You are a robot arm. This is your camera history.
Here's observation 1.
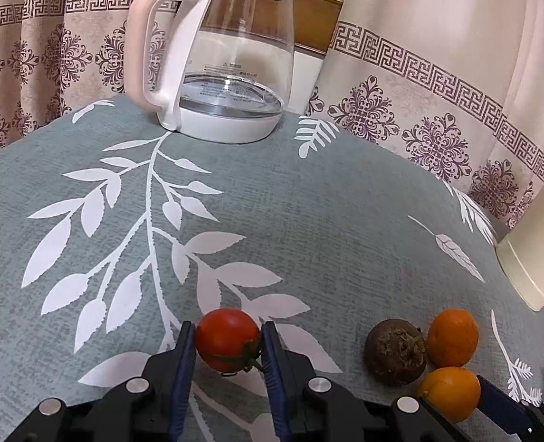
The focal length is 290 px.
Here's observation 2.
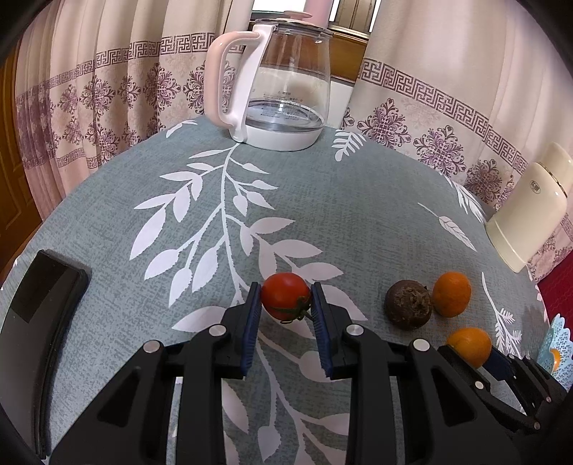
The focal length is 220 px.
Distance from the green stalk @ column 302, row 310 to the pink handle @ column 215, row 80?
9.5 inches
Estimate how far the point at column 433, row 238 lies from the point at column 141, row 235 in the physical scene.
11.7 inches
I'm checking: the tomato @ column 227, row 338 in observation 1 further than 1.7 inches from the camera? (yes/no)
yes
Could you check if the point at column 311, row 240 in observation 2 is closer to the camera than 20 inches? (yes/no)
yes
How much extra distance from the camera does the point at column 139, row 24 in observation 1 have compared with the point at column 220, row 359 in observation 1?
3.2 inches
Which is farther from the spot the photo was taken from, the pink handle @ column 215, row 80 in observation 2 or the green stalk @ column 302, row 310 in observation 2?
the pink handle
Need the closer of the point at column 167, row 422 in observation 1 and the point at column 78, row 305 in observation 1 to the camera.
the point at column 167, row 422 in observation 1
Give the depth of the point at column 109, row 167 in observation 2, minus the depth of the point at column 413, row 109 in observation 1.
-10.0 inches
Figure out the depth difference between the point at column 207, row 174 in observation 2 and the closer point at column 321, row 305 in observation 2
4.6 inches
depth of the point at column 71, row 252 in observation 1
5.3 inches
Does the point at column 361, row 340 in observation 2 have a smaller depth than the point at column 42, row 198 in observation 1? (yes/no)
yes
